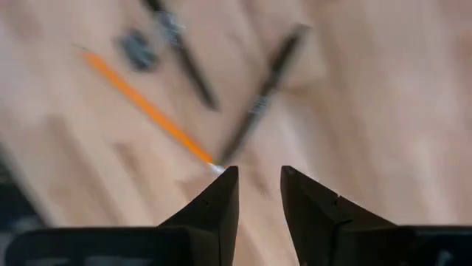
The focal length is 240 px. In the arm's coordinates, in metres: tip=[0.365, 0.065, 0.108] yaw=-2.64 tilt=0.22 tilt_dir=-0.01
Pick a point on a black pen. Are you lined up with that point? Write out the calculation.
Black pen: pixel (281, 63)
Spot straight below the gripper: (276, 123)
Error right in the image ≈ 0.003 m
Error up in the image ≈ 0.052 m
Image right, in the arm's axes = (cos(yaw), sin(yaw)) = (cos(-2.64), sin(-2.64)) = (-0.877, -0.481)
Image up, in the arm's axes = (-sin(yaw), cos(yaw)) = (0.481, -0.877)
Move = error right × image right + error up × image up = 0.003 × (-0.877, -0.481) + 0.052 × (0.481, -0.877) = (0.022, -0.047) m
New position = tip + move = (0.365, 0.065) + (0.022, -0.047) = (0.387, 0.018) m
Distance to move = √(0.022² + (-0.047)²) = 0.052 m
Lined up (within 0.02 m)? 0.052 ≥ 0.02, so no
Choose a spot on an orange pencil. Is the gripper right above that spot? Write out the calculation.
Orange pencil: pixel (97, 63)
Spot straight below the gripper: (276, 123)
Error right in the image ≈ -0.165 m
Error up in the image ≈ 0.053 m
Image right, in the arm's axes = (cos(yaw), sin(yaw)) = (cos(-2.64), sin(-2.64)) = (-0.877, -0.481)
Image up, in the arm's axes = (-sin(yaw), cos(yaw)) = (0.481, -0.877)
Move = error right × image right + error up × image up = -0.165 × (-0.877, -0.481) + 0.053 × (0.481, -0.877) = (0.170, 0.033) m
New position = tip + move = (0.365, 0.065) + (0.170, 0.033) = (0.535, 0.098) m
Distance to move = √(0.170² + 0.033²) = 0.173 m
Lined up (within 0.02 m)? 0.173 ≥ 0.02, so no
